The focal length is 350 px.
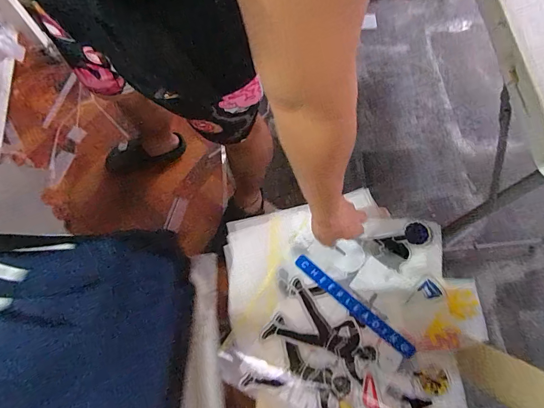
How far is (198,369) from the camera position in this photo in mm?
336

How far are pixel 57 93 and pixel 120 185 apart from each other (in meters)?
0.496

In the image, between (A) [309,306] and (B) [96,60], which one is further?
(A) [309,306]

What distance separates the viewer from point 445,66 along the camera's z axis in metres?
1.501

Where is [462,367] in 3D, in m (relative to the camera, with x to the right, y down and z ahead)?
(0.331, 0.283, 0.605)

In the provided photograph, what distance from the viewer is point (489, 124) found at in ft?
4.406

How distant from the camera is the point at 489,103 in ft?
4.476

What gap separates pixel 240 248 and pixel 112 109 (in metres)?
0.950

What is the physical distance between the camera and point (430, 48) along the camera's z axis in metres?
1.545

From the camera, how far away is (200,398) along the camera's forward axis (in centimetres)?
33.0

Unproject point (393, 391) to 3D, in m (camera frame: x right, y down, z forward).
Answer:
(0.219, 0.338, 0.626)

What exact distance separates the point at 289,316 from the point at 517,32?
1.894ft

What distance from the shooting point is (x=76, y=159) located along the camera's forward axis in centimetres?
128.6

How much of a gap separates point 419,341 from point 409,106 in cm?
106.0

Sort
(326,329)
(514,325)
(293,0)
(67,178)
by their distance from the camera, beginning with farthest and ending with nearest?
(67,178) > (514,325) > (326,329) > (293,0)

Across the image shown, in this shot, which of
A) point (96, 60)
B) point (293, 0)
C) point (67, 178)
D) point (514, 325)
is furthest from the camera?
point (67, 178)

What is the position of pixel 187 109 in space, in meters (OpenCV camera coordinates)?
(-0.139, -0.157, 0.577)

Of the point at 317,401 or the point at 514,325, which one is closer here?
the point at 317,401

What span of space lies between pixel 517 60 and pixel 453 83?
1106 mm

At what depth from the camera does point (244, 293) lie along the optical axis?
662 mm

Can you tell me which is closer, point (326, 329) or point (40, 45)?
point (326, 329)

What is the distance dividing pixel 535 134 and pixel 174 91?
1.674 feet

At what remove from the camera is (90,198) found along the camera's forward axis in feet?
4.002
